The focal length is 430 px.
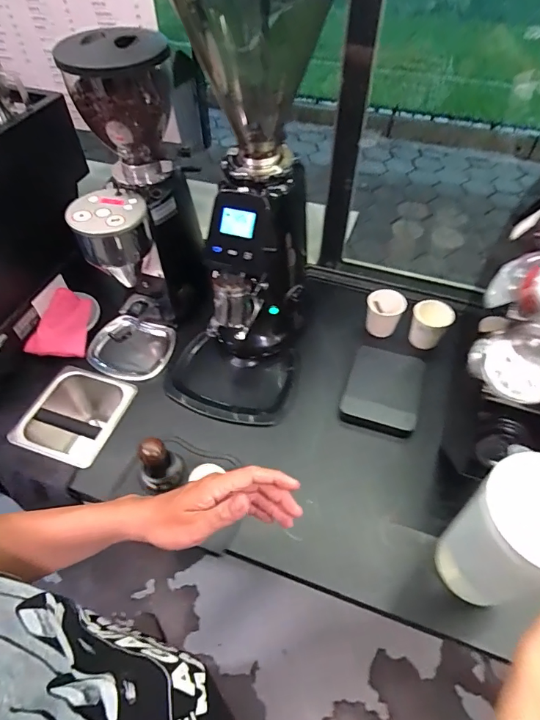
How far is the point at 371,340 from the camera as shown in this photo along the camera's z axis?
0.90 m

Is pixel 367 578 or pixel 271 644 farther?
pixel 271 644

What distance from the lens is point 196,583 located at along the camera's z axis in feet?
4.68

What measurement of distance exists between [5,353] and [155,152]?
1.533 ft

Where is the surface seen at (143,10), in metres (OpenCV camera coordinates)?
(-0.210, -0.581, 0.719)

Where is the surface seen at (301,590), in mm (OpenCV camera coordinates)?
(102, 753, 1413)

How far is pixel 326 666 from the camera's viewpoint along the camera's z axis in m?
1.31

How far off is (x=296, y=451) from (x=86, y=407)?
1.553 feet

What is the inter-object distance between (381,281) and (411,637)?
109.2 cm

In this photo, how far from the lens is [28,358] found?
84.5 centimetres

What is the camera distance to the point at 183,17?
0.55 meters

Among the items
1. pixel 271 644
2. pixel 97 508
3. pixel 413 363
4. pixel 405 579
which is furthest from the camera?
pixel 271 644

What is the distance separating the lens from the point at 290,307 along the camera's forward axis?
83.1 cm

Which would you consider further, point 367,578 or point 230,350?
point 230,350

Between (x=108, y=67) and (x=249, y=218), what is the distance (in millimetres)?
256

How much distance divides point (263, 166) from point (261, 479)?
46.4 centimetres

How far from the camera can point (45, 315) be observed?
85.1cm

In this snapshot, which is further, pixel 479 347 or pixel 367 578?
pixel 479 347

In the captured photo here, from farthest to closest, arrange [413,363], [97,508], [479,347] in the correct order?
[413,363] → [479,347] → [97,508]

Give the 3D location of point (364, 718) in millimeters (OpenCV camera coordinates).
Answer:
(267, 1018, 1227)

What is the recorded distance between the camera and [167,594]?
55.80 inches

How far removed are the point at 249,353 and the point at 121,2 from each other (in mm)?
614

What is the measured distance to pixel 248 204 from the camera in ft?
2.14
